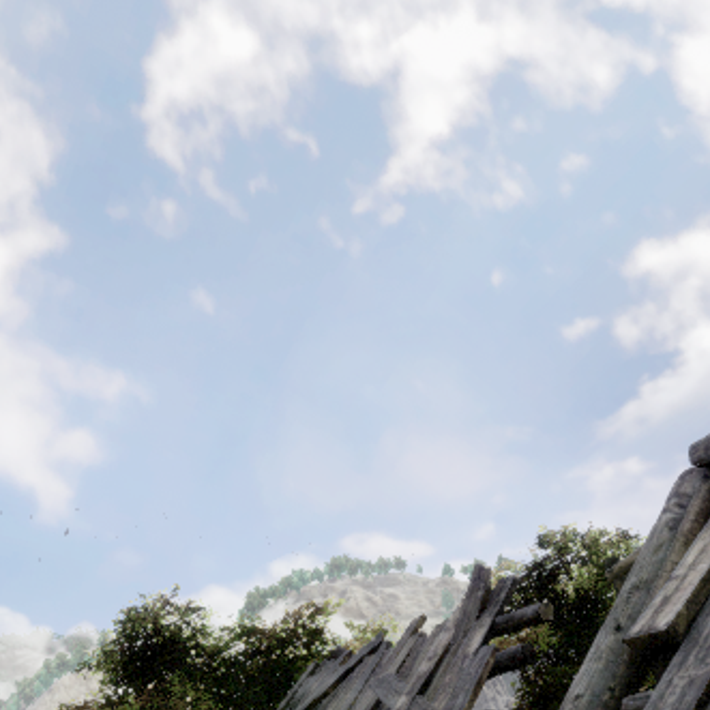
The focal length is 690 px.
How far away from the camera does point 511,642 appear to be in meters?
23.3

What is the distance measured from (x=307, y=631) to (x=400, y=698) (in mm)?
10069

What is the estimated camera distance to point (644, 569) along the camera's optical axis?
5.76 m

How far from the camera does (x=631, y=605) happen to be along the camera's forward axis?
5.43 m

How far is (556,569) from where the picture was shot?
2739 cm

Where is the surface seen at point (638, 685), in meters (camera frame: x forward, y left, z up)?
(4.91, -2.13, -2.51)

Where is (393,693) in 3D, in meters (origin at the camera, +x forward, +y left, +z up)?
(8.47, -0.51, -4.50)

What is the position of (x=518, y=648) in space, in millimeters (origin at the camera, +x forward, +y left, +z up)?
(7007, -1744, -3185)

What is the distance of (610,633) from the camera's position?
17.2 feet

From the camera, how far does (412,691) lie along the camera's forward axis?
799cm

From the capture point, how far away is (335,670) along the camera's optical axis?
11.8m

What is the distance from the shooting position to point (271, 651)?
1751cm

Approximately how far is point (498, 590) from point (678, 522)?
9.84 ft

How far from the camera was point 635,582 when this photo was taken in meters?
5.66
